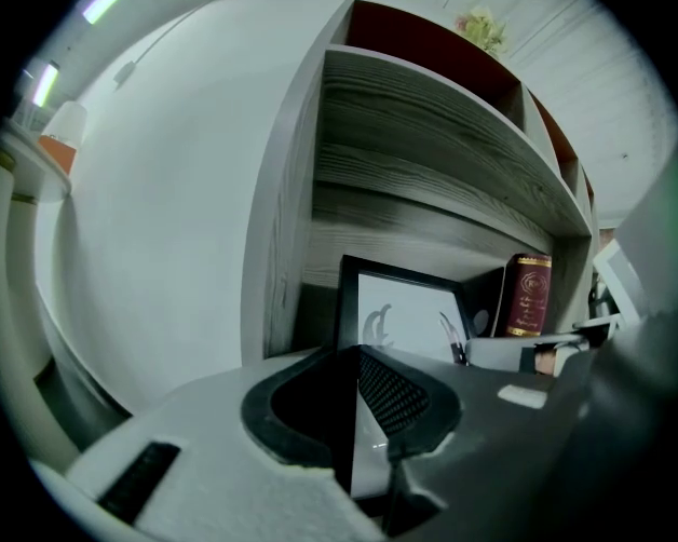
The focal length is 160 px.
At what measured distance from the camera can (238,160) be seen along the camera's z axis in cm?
17.9

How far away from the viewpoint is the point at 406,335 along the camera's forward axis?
12.4 cm

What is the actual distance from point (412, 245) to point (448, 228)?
0.07 metres

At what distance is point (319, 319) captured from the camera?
0.20m

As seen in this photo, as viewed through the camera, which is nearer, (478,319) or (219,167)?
(219,167)

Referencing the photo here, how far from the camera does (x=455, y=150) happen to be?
0.14m

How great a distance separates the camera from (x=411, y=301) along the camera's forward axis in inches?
5.37

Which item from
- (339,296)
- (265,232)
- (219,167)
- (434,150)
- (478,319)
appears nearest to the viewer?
(265,232)

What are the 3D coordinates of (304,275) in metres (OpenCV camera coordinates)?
(-0.041, 0.006, 0.196)

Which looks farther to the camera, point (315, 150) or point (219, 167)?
point (219, 167)

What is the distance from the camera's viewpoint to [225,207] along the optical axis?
183mm

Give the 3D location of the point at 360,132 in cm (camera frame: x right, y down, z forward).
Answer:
(2.3, -15.2, 14.6)

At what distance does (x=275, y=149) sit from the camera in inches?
2.34

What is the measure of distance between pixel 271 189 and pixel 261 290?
43mm

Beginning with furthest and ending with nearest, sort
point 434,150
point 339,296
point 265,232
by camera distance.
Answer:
point 434,150 → point 339,296 → point 265,232

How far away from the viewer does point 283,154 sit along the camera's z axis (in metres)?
0.06

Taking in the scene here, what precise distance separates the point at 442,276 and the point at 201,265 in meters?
0.34

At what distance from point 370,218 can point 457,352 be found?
0.18 m

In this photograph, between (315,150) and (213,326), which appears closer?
(315,150)

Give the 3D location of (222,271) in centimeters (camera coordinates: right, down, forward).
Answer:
(-15.2, 0.1, 18.8)

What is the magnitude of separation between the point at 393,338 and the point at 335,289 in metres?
0.10

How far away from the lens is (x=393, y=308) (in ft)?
0.43
